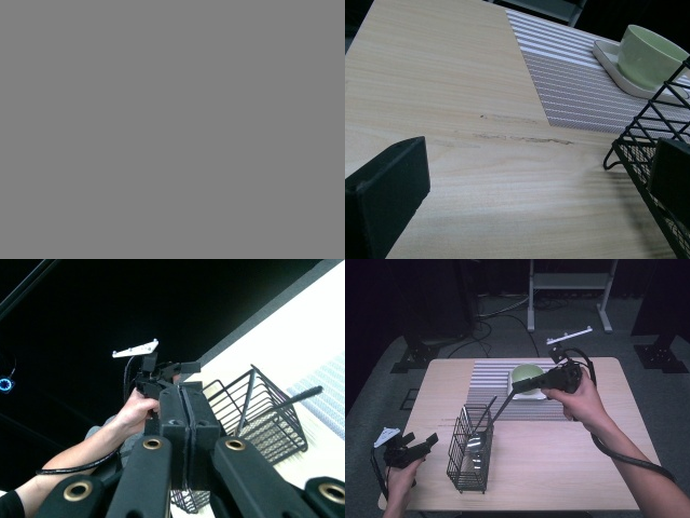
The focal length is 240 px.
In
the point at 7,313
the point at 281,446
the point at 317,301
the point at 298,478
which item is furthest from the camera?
the point at 7,313

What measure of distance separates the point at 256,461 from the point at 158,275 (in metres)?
1.09

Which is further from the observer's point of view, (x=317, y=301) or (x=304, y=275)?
(x=304, y=275)

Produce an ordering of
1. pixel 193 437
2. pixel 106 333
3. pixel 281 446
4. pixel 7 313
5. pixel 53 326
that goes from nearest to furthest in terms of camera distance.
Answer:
1. pixel 193 437
2. pixel 281 446
3. pixel 7 313
4. pixel 53 326
5. pixel 106 333

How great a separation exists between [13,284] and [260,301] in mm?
1181

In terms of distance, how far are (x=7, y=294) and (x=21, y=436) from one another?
66.2 cm

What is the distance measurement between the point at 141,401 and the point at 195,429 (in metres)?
0.37

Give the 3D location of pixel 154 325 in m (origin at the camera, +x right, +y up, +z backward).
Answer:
(-0.091, 0.317, -1.173)

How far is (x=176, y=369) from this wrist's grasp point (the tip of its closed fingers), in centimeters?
37.4

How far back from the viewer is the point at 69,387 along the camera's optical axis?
126.2cm

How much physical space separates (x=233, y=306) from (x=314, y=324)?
0.85 meters

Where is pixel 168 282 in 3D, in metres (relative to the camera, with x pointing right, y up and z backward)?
(-0.018, 0.479, -1.056)

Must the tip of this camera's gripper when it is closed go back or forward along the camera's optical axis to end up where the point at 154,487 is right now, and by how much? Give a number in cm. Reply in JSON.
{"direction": "back", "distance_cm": 5.8}

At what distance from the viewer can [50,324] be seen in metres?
1.00

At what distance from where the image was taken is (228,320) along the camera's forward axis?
1.34m

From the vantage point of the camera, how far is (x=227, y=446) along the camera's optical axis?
0.235 ft

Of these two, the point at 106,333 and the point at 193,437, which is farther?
the point at 106,333

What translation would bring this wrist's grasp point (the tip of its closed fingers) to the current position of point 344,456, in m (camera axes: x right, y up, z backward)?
(0.225, -0.083, -0.211)

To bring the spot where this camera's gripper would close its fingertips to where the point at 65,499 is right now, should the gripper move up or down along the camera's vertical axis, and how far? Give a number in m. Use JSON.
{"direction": "down", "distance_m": 0.019}

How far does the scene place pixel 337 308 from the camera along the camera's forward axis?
1.539 feet

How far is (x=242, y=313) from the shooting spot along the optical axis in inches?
52.97

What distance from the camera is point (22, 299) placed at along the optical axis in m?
0.82

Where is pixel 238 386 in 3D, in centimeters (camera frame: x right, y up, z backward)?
(13.4, 0.3, -48.7)

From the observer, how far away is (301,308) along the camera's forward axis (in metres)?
0.52

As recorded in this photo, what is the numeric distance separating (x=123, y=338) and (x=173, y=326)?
26.8 cm

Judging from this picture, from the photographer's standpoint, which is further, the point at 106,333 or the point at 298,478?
the point at 106,333

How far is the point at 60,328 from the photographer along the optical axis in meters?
1.03
